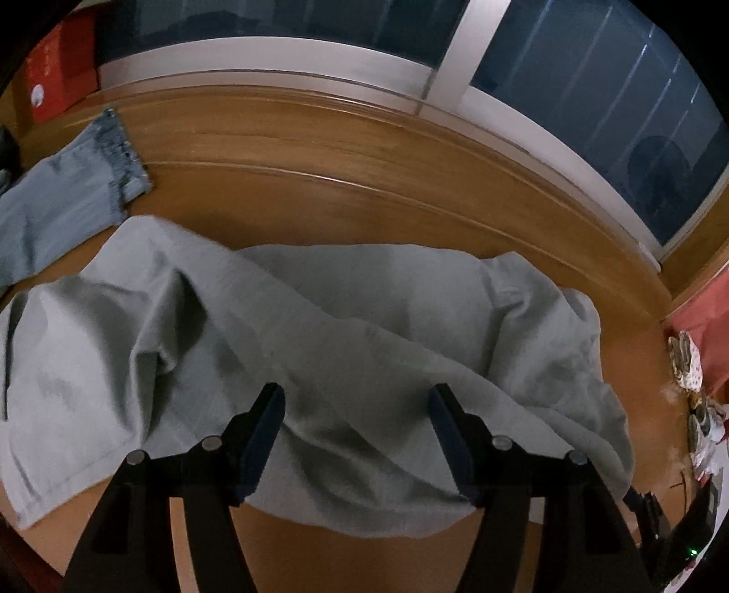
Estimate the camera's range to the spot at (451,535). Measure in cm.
~13.9 centimetres
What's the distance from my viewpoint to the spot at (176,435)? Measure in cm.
~11.2 centimetres
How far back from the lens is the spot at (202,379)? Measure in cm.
~12.7 centimetres
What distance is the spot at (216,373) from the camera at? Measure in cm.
~13.0 centimetres
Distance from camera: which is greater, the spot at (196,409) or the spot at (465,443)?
the spot at (196,409)
